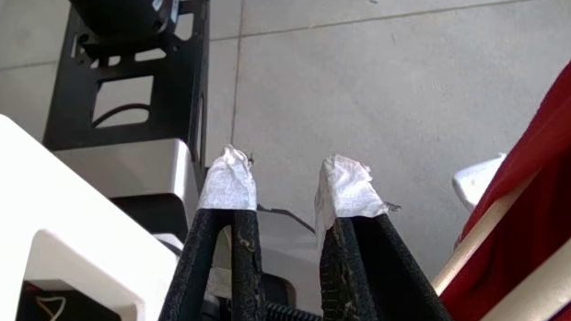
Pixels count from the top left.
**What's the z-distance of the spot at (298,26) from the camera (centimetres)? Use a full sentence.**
In camera coordinates, the spot at (298,26) has a depth of 115.4 cm.

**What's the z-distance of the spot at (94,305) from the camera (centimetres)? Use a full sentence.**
In camera coordinates, the spot at (94,305) has a depth of 45.4 cm.

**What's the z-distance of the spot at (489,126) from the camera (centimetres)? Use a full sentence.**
In camera coordinates, the spot at (489,126) has a depth of 97.0 cm.

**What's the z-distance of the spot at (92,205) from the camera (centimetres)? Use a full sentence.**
In camera coordinates, the spot at (92,205) has a depth of 33.3 cm.

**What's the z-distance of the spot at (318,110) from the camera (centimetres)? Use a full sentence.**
In camera coordinates, the spot at (318,110) has a depth of 105.1 cm.

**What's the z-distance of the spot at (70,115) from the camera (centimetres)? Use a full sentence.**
In camera coordinates, the spot at (70,115) has a depth of 54.3 cm.

